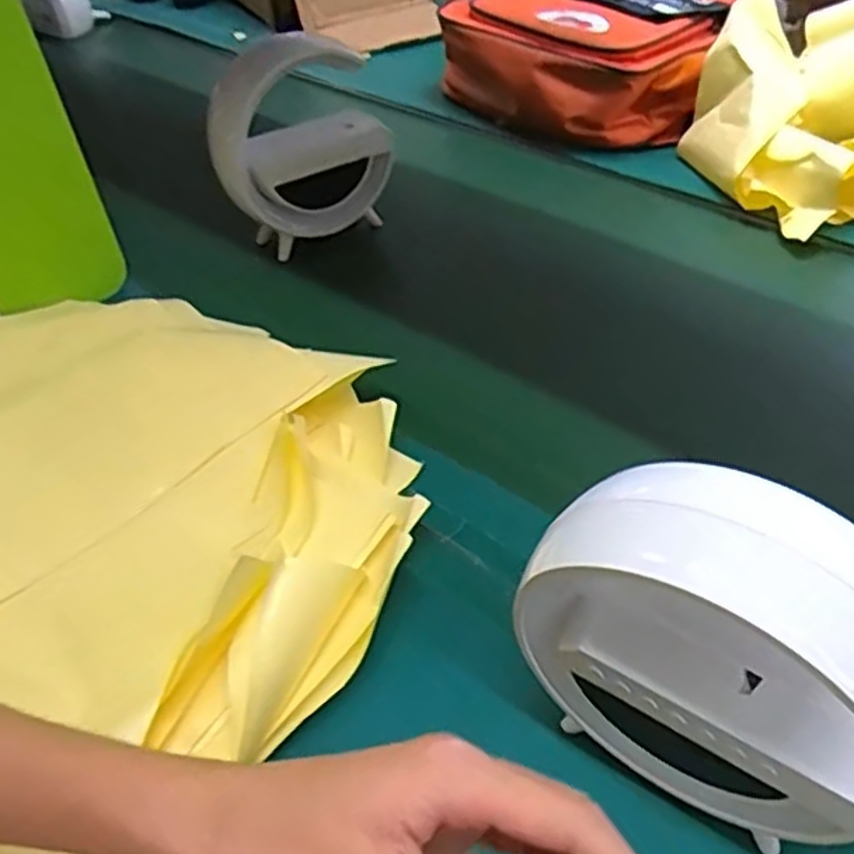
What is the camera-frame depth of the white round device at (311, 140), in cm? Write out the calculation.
Edge pixels: (286, 33), (286, 261)
Real size across the view ≈ 18.8 cm
Apparent size = 261 - 33 = 228 px
Focal length ≈ 820 px
Depth = focal length · real size / apparent size = 820 · 18.8 / 228 = 67.6 cm
